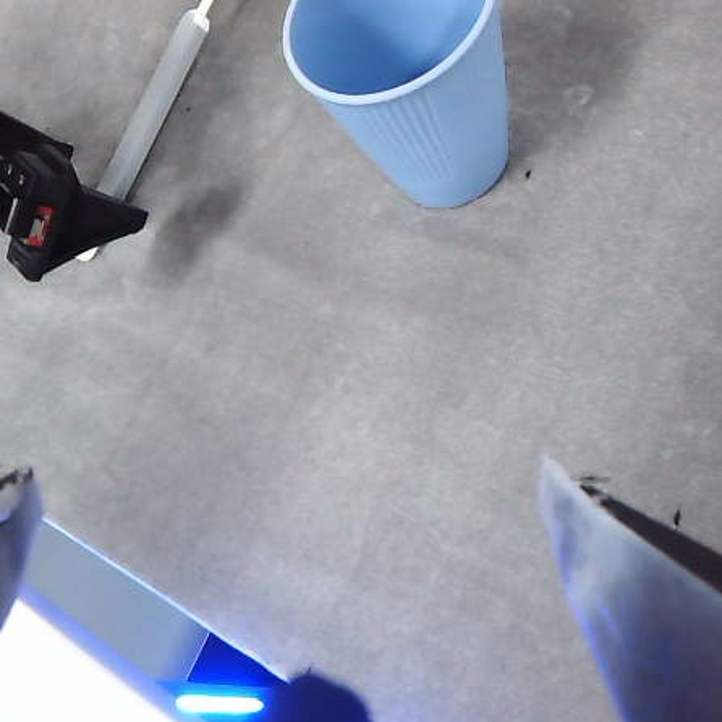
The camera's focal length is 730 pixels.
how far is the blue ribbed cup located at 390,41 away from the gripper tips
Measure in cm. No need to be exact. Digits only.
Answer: 25
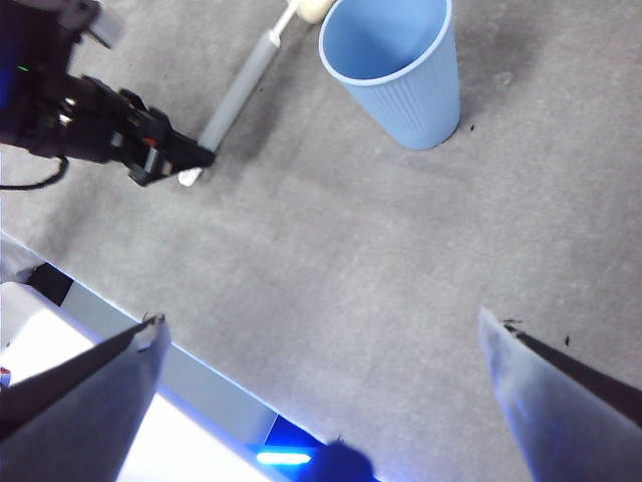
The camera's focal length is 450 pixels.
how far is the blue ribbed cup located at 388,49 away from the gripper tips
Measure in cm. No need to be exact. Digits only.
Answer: 26
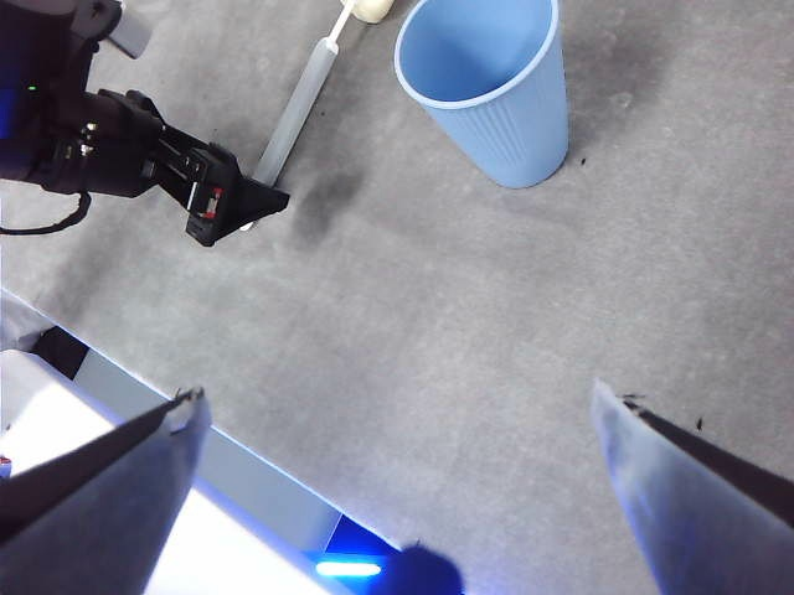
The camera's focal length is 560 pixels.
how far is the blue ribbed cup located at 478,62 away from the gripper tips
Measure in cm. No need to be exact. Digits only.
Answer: 25
